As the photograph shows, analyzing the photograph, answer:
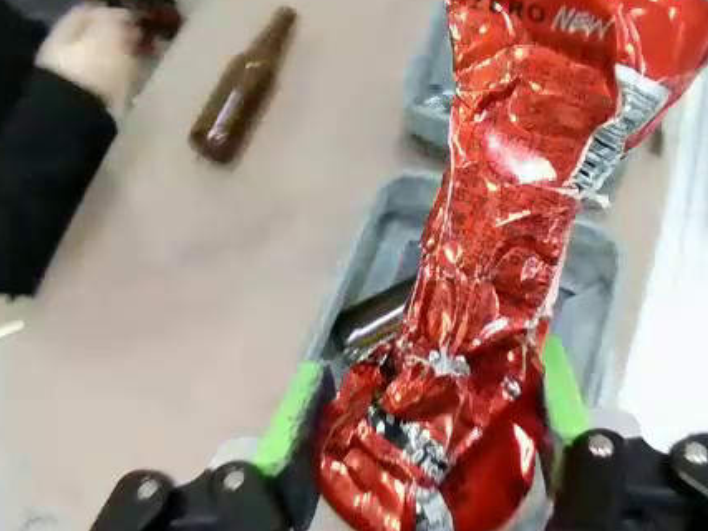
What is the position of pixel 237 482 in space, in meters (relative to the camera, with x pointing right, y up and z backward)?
(-0.022, -0.040, -0.104)

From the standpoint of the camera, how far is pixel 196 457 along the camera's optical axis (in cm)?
53.1

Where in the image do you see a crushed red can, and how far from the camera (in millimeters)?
[536,148], 117 millimeters

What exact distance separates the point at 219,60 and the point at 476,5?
0.617 metres

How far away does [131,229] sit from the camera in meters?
0.615

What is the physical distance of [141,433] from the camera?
0.544 metres

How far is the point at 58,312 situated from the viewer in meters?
0.596

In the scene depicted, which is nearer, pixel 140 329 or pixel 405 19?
pixel 140 329

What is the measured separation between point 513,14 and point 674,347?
0.636 meters

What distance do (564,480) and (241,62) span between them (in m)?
0.599

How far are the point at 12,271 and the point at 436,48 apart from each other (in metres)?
0.476

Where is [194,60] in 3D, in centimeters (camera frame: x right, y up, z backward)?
(-19.5, 24.3, -67.9)

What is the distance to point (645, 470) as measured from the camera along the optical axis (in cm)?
9.6

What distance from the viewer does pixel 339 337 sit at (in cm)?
50.7

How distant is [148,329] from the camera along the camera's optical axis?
577mm

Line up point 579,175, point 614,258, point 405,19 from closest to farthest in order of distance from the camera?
point 579,175, point 614,258, point 405,19

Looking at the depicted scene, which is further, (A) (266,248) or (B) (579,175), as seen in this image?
(A) (266,248)

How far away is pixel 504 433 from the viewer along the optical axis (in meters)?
0.122
